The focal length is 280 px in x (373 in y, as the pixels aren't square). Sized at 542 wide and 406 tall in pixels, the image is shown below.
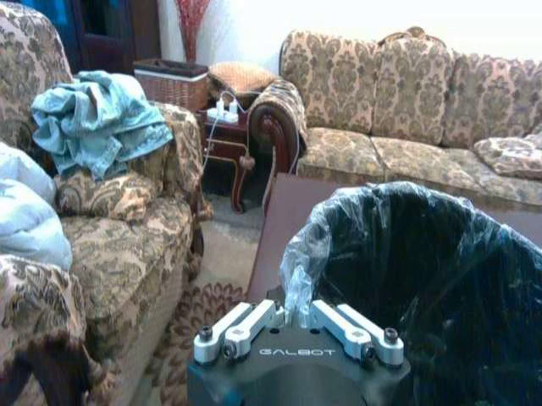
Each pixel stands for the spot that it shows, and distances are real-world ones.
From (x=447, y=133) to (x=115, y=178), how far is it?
2201mm

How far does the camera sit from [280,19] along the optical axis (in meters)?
2.277

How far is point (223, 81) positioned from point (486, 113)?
1913 millimetres

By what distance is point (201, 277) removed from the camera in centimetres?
151.5

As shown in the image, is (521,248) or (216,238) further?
(216,238)

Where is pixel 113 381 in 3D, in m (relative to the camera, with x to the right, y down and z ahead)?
(-0.430, 0.355, 0.724)

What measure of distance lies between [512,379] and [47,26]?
65.58 inches

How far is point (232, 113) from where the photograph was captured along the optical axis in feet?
5.950

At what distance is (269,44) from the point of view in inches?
92.45

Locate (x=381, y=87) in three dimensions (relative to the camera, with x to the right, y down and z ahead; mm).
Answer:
(808, -665, 2073)

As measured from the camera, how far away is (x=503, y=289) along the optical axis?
224mm

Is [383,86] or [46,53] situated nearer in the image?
[46,53]

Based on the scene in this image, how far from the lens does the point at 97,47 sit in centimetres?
213.3

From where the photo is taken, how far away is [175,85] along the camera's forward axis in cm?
175.8

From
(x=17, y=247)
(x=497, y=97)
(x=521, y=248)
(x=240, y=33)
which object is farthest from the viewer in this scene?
(x=240, y=33)

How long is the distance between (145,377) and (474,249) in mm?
1211

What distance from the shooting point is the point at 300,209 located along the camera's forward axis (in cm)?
109.1

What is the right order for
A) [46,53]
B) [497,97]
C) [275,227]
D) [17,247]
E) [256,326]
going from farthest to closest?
[497,97] > [46,53] > [275,227] > [17,247] > [256,326]

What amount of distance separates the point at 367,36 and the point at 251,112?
1.232m

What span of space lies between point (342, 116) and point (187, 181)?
136.3 centimetres

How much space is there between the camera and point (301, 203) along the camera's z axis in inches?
44.25

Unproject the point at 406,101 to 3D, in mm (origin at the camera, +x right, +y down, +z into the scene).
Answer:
(995, -585, 2060)

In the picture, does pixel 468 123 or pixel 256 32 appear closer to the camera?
pixel 468 123
